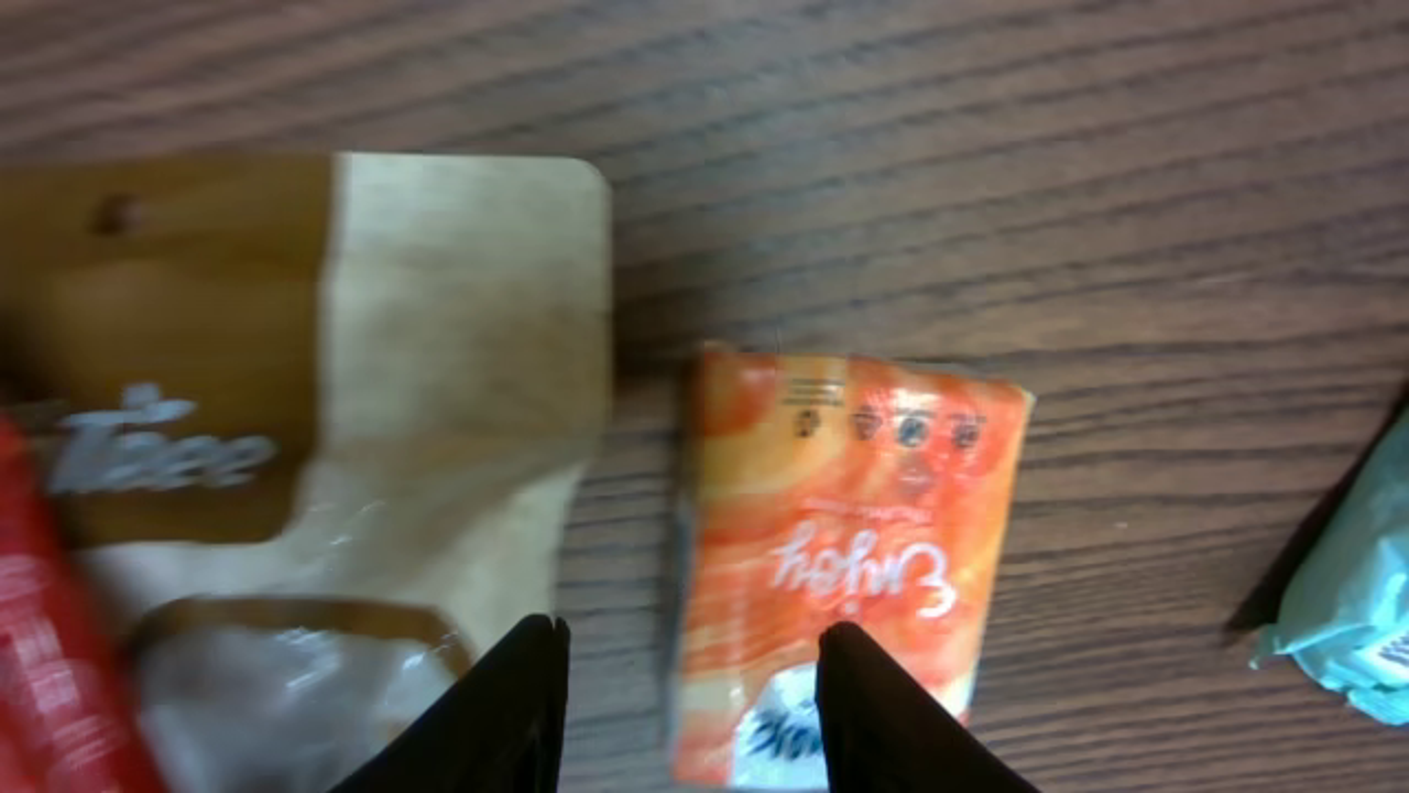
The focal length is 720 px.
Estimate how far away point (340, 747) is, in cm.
11.6
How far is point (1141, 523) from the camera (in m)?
0.145
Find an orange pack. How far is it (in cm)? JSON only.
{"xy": [853, 450], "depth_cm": 10.9}
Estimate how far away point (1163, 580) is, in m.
0.148
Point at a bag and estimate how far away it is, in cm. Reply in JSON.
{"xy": [304, 327], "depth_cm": 11.3}
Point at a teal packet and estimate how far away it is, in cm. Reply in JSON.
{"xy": [1344, 615], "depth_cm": 13.3}
